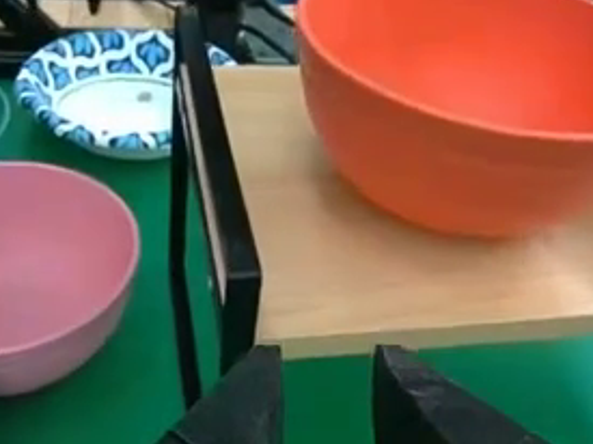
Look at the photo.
the spot at x=419, y=98 z-depth = 0.34 m
the spot at x=376, y=328 vs the spot at x=307, y=399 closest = the spot at x=376, y=328
depth reading for the spot at x=307, y=238 = 0.28 m
point-to-point distance the spot at x=307, y=399–the spot at x=481, y=410 = 0.32 m
depth gap the spot at x=486, y=65 vs the spot at x=481, y=410 = 0.26 m
the spot at x=95, y=141 camera depth = 0.52 m
